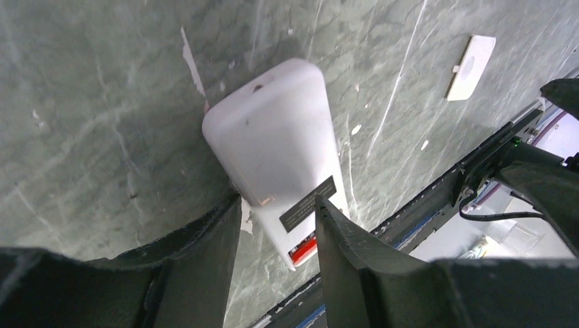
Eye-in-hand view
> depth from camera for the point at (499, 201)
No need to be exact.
Approx. 0.64 m
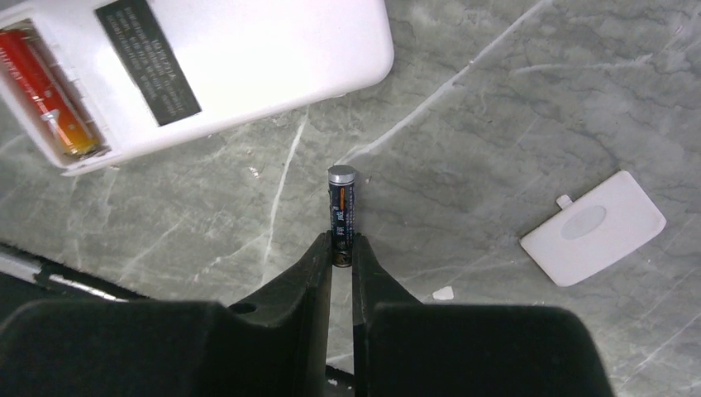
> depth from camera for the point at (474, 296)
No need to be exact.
Approx. 0.17 m
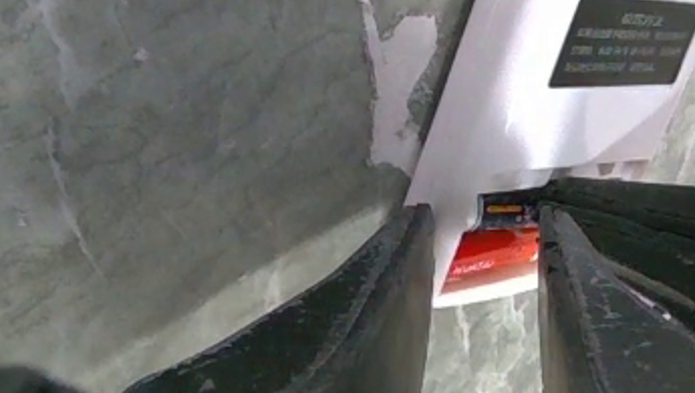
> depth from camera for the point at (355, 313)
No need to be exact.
Approx. 0.10 m
